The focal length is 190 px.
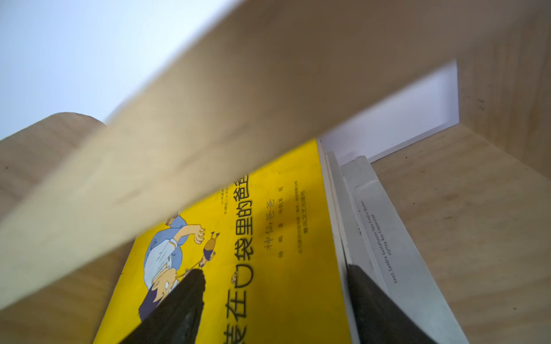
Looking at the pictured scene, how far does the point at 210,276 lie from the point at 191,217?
0.063m

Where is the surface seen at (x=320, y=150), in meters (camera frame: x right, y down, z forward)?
(0.038, -0.012, 0.152)

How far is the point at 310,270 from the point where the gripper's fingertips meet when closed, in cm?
2.1

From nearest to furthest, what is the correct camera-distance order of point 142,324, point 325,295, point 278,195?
point 142,324 < point 325,295 < point 278,195

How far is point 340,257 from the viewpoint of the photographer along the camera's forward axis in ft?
0.326

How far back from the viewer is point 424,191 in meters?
0.206

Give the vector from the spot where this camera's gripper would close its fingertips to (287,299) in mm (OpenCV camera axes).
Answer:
(9, 11, 2)

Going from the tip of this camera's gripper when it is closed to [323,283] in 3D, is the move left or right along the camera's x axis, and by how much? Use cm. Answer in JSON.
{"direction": "right", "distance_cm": 2.6}

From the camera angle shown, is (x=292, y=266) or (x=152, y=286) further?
(x=152, y=286)

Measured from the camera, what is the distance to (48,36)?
220mm

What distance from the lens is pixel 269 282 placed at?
10.6cm

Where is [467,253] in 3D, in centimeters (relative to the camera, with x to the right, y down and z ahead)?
(15.9, 6.6, 15.7)

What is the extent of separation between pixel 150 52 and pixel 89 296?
0.239 meters

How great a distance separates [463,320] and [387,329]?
0.437ft

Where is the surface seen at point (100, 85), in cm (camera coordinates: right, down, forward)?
(-22.3, -9.9, 25.1)

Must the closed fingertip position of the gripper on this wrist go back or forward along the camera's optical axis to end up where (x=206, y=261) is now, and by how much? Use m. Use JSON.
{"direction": "forward", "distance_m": 0.046}

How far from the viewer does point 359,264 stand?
0.129m

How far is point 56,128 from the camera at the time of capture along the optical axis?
195mm

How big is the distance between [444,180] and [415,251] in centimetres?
9.9

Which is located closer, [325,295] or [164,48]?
[325,295]

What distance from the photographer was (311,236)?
0.108 metres

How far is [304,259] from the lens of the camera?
10.3cm

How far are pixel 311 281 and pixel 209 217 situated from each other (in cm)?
10.1

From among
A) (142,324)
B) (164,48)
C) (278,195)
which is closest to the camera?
(142,324)

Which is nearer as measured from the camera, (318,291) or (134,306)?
(318,291)

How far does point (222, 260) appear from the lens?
0.435 feet

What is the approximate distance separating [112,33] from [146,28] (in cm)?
4.1
